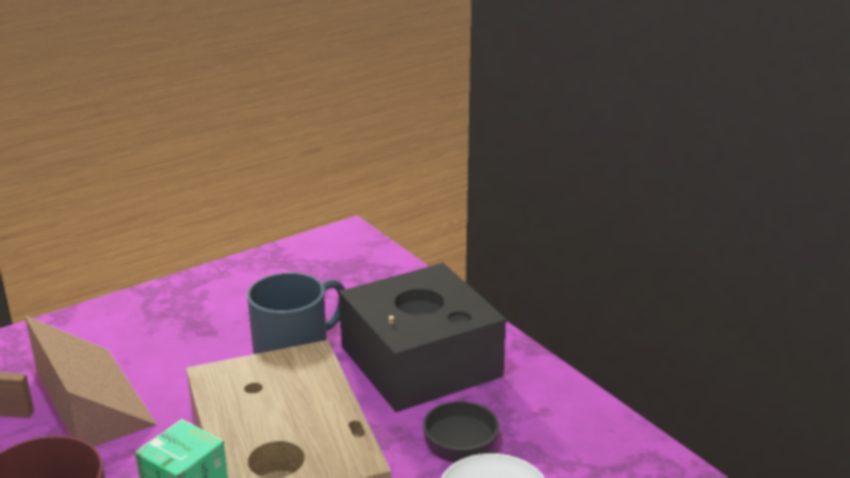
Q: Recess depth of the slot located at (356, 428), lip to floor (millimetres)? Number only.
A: 16
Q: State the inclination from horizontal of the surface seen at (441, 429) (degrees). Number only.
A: 1
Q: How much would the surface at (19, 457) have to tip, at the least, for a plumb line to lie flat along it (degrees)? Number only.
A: 0
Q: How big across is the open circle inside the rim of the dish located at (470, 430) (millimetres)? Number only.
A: 66
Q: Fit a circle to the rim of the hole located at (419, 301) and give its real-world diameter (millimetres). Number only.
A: 52
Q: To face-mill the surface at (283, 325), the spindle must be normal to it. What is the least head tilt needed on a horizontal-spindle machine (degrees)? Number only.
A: 0
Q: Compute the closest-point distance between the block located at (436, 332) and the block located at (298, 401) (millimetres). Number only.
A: 38
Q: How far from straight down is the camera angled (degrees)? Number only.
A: 61
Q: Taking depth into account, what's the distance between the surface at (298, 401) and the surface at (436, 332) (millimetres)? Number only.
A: 156
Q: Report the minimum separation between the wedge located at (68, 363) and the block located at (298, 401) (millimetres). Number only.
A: 34
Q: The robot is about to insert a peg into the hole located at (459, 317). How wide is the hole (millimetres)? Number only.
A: 25
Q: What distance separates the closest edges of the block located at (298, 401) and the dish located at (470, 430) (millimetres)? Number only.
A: 58
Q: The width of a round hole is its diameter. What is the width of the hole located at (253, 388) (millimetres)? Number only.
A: 18
